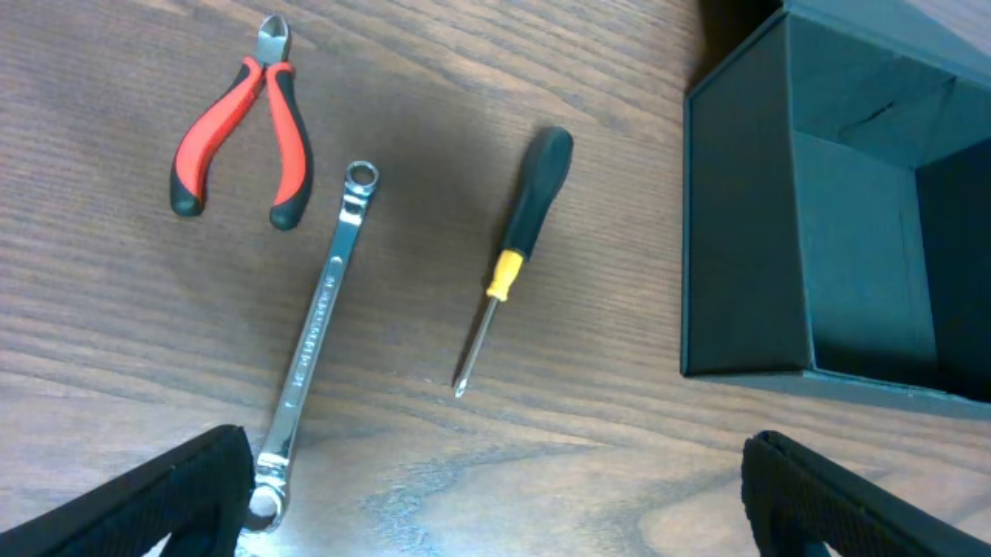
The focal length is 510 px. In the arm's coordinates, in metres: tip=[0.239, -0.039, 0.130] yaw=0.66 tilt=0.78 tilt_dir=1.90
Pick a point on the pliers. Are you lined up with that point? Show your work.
Pliers: at (267, 67)
Spot straight below the gripper: (401, 433)
Offset right in the picture ≈ -0.075 m
Offset up in the picture ≈ 0.168 m
Picture right, in the arm's axes = (cos(yaw), sin(yaw)) = (cos(0.66), sin(0.66)) = (0.790, 0.613)
Picture up, in the arm's axes = (-sin(yaw), cos(yaw)) = (-0.613, 0.790)
Move = offset right · picture right + offset up · picture up = -0.075 · (0.790, 0.613) + 0.168 · (-0.613, 0.790) = (-0.162, 0.087) m
Target = tip + move = (0.239, -0.039) + (-0.162, 0.087) = (0.077, 0.048) m
Length of the move = √((-0.162)² + 0.087²) = 0.184 m
Lined up (within 0.02 m)? 0.184 ≥ 0.02, so no
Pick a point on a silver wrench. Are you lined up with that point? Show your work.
Silver wrench: at (273, 464)
Spot straight below the gripper: (401, 433)
Offset right in the picture ≈ -0.052 m
Offset up in the picture ≈ -0.013 m
Picture right, in the arm's axes = (cos(yaw), sin(yaw)) = (cos(0.66), sin(0.66)) = (0.790, 0.613)
Picture up, in the arm's axes = (-sin(yaw), cos(yaw)) = (-0.613, 0.790)
Move = offset right · picture right + offset up · picture up = -0.052 · (0.790, 0.613) + (-0.013) · (-0.613, 0.790) = (-0.033, -0.042) m
Target = tip + move = (0.239, -0.039) + (-0.033, -0.042) = (0.206, -0.081) m
Length of the move = √((-0.033)² + (-0.042)²) = 0.053 m
Lined up (within 0.02 m)? 0.053 ≥ 0.02, so no
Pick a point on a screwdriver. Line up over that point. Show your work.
Screwdriver: at (552, 146)
Spot straight below the gripper: (401, 433)
Offset right in the picture ≈ 0.067 m
Offset up in the picture ≈ 0.144 m
Picture right, in the arm's axes = (cos(yaw), sin(yaw)) = (cos(0.66), sin(0.66)) = (0.790, 0.613)
Picture up, in the arm's axes = (-sin(yaw), cos(yaw)) = (-0.613, 0.790)
Move = offset right · picture right + offset up · picture up = 0.067 · (0.790, 0.613) + 0.144 · (-0.613, 0.790) = (-0.035, 0.155) m
Target = tip + move = (0.239, -0.039) + (-0.035, 0.155) = (0.204, 0.116) m
Length of the move = √((-0.035)² + 0.155²) = 0.159 m
Lined up before moving (within 0.02 m)? 0.159 ≥ 0.02, so no
